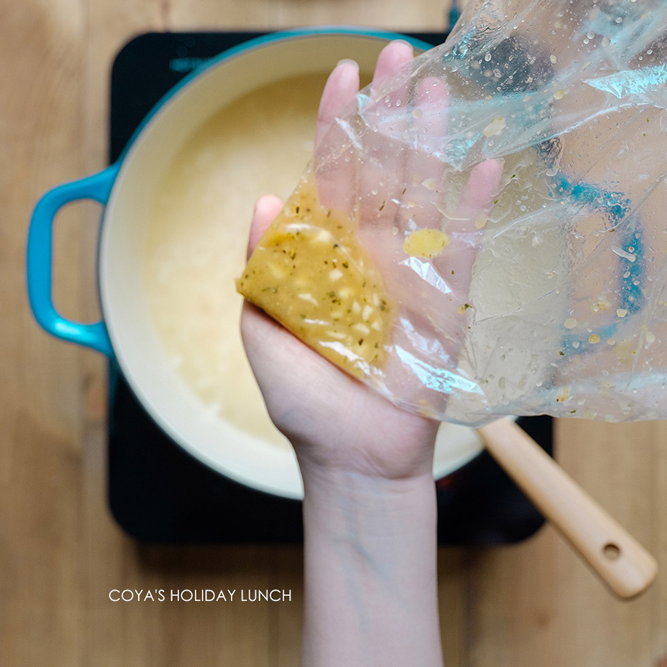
Prompt: What's the range from the camera to the wooden spoon at [571, 510] in inches? No need to be exact. Don't use digits.
Response: Nineteen inches.

Prompt: Distance of the enameled dutch oven at [129, 241] from the lens in inches? No need to be exact. Don't use digits.
Response: Twenty-one inches.

Prompt: From the camera, how far is the spot at [511, 457] in inches? No need to be exact. Don't use digits.
Response: Nineteen inches.

Prompt: Measure how far the wooden spoon at [571, 510] and the spot at [196, 274] are from each other. In inches, please. No need to be exact. Don't use digits.
Response: Ten inches.

Prompt: How far away from the viewer does the spot at [542, 56] sit in inches? No need to be exact. Don't use digits.
Response: Seventeen inches.

Prompt: Which sits in front relative to the camera, the spot at [473, 385] or the spot at [196, 274]?
Response: The spot at [473, 385].

